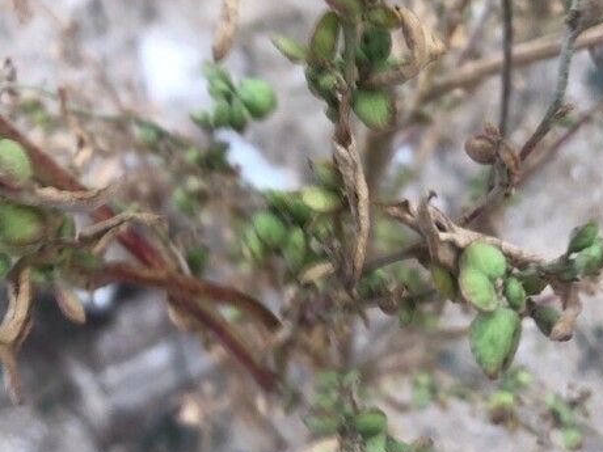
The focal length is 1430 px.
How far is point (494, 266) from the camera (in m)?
0.156
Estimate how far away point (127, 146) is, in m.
0.276
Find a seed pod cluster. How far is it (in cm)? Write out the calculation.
Pixel: (233, 101)
Edges: (192, 113), (274, 97)
Span in pixels = √((274 - 192)² + (113 - 97)²) = 84 px
True span ≈ 1.2 cm
Depth = focal length · true span / span in pixels = 1430 · 1.2 / 84 = 20.4 cm
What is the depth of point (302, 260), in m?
0.185
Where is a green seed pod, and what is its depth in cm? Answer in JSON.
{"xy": [494, 339], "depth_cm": 15.2}
